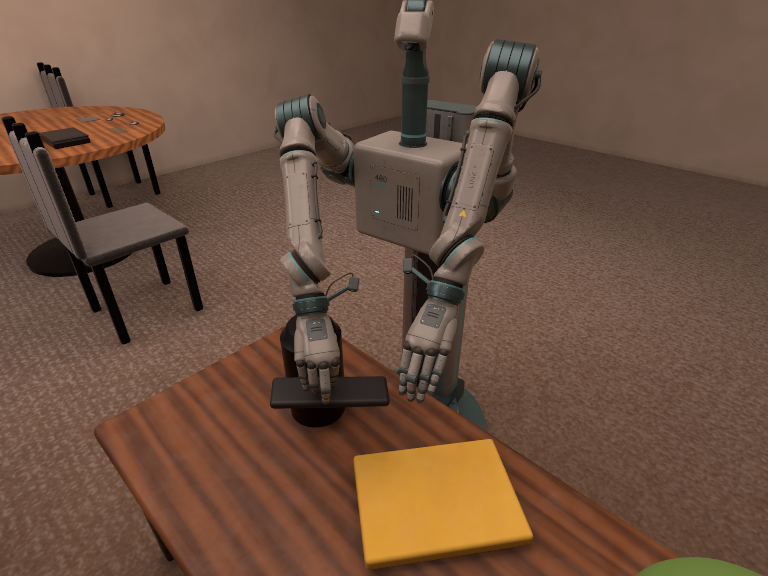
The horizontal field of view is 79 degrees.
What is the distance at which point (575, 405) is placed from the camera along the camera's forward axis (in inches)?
71.98

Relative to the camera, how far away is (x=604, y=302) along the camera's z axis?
2.427 meters

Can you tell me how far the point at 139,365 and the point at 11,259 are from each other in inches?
59.24

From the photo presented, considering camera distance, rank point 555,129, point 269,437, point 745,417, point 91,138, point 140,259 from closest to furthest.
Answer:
point 269,437, point 745,417, point 91,138, point 140,259, point 555,129

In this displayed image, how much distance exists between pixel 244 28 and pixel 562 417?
4107mm

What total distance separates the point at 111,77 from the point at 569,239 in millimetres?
3537

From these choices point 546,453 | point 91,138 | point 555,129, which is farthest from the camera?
point 555,129

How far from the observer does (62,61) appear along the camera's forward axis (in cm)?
329.9

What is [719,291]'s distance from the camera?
2515 mm

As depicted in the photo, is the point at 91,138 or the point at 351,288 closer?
the point at 351,288

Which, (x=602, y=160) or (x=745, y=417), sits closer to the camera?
(x=745, y=417)

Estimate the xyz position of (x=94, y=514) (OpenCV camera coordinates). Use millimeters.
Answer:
(-894, 699, 1450)

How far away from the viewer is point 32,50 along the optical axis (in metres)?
3.161

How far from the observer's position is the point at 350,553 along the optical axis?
828mm

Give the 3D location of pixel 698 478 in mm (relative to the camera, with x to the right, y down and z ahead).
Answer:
(1042, 631, 1556)

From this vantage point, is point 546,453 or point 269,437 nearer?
point 269,437

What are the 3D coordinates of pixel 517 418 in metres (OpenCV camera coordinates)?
(0.504, 0.493, 1.773)

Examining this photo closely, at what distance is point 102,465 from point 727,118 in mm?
4820

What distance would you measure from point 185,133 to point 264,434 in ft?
12.406

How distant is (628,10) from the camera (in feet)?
13.205

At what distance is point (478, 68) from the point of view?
519.1cm

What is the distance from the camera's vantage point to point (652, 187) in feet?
12.550

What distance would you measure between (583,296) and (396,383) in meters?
1.657
